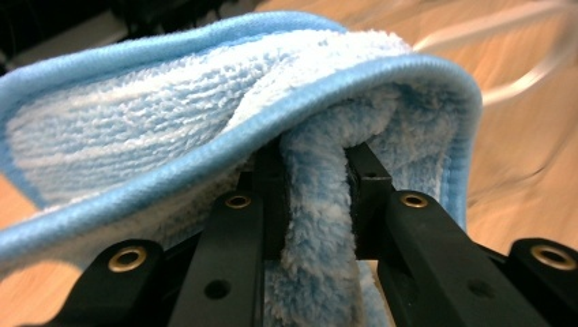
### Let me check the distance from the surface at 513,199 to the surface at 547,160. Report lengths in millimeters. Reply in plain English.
Going straight from the surface at 513,199 to the surface at 547,160 covers 48 millimetres.

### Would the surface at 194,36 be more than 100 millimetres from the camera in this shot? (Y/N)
N

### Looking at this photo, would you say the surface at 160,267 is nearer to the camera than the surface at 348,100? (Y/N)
Y

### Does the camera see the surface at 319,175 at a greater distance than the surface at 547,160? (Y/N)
N

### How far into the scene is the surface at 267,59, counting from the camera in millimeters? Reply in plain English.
The z-distance from the camera to the surface at 267,59 is 82 millimetres.

